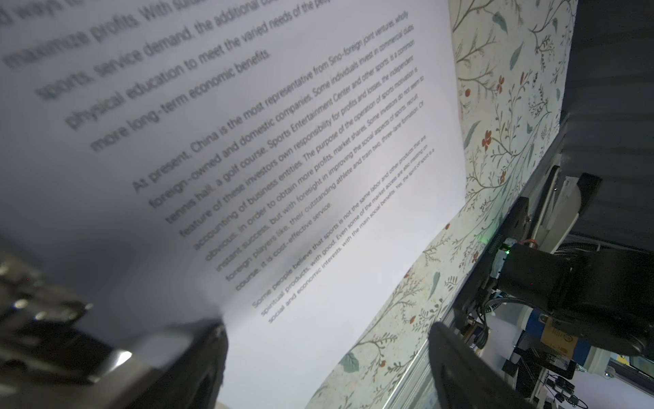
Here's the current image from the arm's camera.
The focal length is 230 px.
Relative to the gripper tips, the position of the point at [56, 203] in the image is higher.
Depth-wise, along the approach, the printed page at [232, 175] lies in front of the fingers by 1.8 cm.
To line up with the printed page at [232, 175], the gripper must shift left.
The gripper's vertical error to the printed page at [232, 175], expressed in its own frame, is 5.9 cm up.
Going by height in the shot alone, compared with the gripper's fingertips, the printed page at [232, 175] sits higher.
